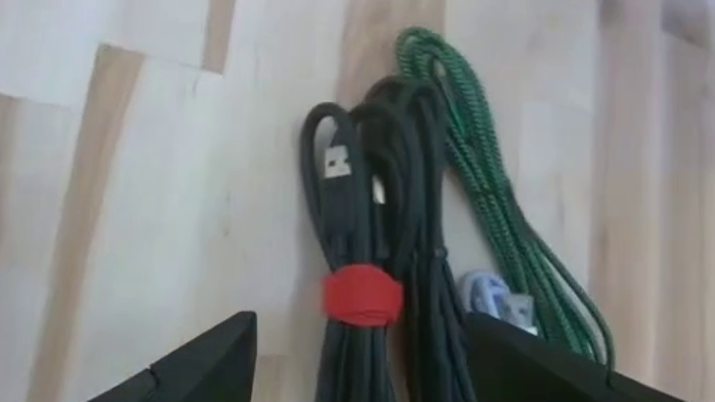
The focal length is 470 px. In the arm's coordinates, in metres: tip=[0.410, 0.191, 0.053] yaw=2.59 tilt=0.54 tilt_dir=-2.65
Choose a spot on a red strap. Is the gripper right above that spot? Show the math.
Red strap: at (359, 295)
Spot straight below the gripper: (296, 314)
Offset right in the image ≈ 0.014 m
Offset up in the image ≈ 0.008 m
Image right, in the arm's axes = (cos(yaw), sin(yaw)) = (cos(2.59), sin(2.59)) = (-0.852, 0.524)
Image up, in the arm's axes = (-sin(yaw), cos(yaw)) = (-0.524, -0.852)
Move = offset right × image right + offset up × image up = 0.014 × (-0.852, 0.524) + 0.008 × (-0.524, -0.852) = (-0.016, 0.001) m
Target = tip + move = (0.410, 0.191) + (-0.016, 0.001) = (0.394, 0.192) m
Length of the move = √((-0.016)² + 0.001²) = 0.016 m
Lined up (within 0.02 m)? 0.016 < 0.02, so yes
